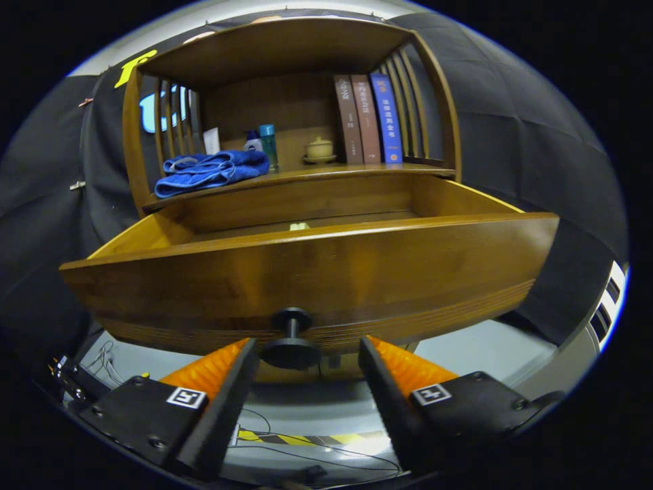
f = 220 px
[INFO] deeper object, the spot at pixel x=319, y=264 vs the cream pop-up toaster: not in this picture
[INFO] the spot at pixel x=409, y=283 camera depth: 15.3 cm
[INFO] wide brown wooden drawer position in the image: x=310, y=272
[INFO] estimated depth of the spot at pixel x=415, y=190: 38.9 cm
